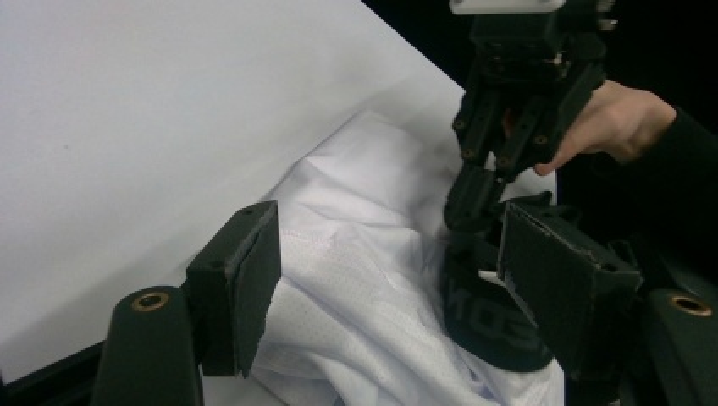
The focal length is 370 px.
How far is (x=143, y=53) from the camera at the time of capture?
204 millimetres

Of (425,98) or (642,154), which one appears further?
(425,98)

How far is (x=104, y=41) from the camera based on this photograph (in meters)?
0.19

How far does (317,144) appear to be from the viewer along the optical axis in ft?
0.78

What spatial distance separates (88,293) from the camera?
12.3 cm

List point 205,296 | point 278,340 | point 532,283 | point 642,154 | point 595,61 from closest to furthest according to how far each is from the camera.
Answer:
point 205,296 → point 532,283 → point 278,340 → point 595,61 → point 642,154

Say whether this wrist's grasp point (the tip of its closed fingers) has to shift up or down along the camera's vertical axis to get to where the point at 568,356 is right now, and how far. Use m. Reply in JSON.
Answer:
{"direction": "down", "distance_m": 0.025}

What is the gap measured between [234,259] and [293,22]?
305 mm

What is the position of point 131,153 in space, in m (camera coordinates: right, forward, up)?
(-0.102, 0.164, 0.022)

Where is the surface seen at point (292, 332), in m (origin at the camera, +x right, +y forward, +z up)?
(-0.021, 0.116, -0.041)

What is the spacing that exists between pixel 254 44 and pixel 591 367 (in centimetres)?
27.5

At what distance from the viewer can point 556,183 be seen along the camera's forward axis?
416mm

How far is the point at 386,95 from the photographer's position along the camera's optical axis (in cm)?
32.8

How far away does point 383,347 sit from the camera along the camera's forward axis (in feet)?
0.47

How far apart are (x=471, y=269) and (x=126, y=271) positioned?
0.15m

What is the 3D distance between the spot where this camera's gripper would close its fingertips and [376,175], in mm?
135

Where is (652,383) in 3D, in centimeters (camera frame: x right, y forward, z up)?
(4.9, 6.1, -3.0)

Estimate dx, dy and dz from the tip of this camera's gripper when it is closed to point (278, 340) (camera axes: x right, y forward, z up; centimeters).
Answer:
(-3.5, 0.2, -3.7)

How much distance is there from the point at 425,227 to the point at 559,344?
0.532 feet

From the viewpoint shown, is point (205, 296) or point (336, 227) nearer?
point (205, 296)

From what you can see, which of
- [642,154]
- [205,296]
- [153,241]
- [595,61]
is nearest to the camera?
[205,296]

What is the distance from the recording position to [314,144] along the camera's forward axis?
234 mm

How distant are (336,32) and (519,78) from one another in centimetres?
20.7

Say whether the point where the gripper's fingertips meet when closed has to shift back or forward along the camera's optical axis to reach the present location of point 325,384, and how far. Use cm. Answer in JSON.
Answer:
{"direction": "forward", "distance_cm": 2.7}

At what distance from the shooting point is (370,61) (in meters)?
0.35

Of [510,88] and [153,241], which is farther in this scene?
[510,88]

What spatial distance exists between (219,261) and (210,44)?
22.0 centimetres
